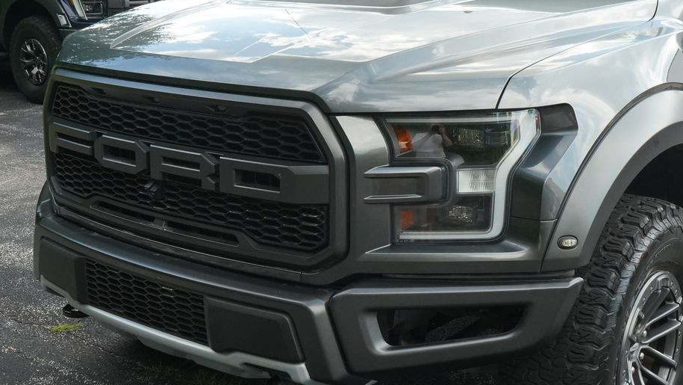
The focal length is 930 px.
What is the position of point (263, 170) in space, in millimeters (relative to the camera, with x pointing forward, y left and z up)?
(2295, 187, 55)

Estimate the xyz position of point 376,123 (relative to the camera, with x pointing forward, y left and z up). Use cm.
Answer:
(223, -8, 16)

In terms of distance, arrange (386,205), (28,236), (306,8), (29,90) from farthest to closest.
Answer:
1. (29,90)
2. (28,236)
3. (306,8)
4. (386,205)

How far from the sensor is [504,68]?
2.31m

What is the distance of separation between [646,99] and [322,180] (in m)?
0.98

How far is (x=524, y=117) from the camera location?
2.26m

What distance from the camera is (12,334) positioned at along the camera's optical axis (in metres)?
3.95

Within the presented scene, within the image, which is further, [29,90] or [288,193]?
[29,90]

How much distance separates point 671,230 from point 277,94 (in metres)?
1.18

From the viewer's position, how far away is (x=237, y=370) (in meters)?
2.48

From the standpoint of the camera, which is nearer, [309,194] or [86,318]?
[309,194]

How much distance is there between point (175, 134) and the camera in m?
2.51

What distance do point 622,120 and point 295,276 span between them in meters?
0.95

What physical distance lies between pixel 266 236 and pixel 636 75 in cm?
111

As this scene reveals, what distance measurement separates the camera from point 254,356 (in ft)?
7.66

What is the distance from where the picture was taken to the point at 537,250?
223cm

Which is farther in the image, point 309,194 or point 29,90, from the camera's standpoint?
point 29,90

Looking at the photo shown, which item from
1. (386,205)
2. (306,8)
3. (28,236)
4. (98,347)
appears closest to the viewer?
(386,205)

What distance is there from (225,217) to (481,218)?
668 millimetres

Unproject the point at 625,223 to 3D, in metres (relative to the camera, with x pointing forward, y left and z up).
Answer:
(2.48, -0.77, -0.08)

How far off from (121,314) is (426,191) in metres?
1.01

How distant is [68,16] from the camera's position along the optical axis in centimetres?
901

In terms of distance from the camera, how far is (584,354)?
2327mm
